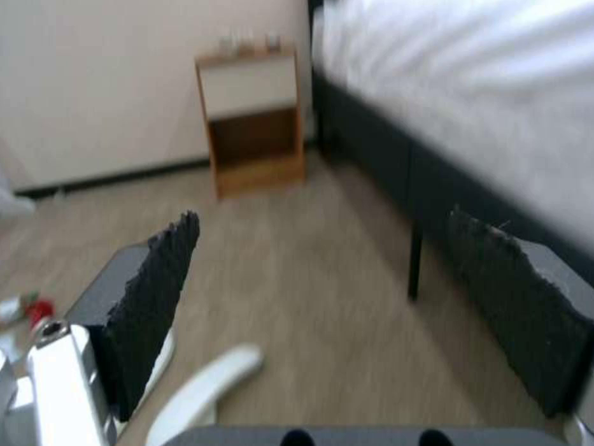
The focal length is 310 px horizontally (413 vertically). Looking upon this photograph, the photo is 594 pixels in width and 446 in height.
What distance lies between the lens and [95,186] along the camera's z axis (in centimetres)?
156.9

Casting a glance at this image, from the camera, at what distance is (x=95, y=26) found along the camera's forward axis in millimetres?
1339

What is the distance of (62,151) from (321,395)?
1.536m

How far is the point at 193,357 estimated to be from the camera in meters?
0.744

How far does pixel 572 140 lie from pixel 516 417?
1.386 feet

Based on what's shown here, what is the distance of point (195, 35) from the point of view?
141.3cm

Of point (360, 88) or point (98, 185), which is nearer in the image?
point (360, 88)

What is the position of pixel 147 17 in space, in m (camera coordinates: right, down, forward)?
(-0.655, -0.675, 1.357)

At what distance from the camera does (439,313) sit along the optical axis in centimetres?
76.8

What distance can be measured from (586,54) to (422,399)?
1.624 feet

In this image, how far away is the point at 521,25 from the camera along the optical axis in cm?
39.0

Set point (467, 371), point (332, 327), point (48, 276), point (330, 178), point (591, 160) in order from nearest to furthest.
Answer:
1. point (591, 160)
2. point (467, 371)
3. point (332, 327)
4. point (48, 276)
5. point (330, 178)

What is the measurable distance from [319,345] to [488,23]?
1.867ft

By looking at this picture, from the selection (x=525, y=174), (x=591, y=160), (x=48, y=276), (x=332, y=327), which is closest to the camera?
(x=591, y=160)

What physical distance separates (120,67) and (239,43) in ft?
2.000

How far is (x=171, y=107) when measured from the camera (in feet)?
4.916

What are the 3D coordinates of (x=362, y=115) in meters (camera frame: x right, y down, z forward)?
(0.199, -0.246, 0.937)

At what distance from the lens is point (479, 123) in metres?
0.477

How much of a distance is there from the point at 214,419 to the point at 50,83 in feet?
4.679

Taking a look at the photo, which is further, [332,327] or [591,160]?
[332,327]

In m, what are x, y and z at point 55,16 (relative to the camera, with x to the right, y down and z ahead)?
(-1.009, -0.647, 1.305)

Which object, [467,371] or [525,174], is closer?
[525,174]

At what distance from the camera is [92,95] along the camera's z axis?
1.425 meters
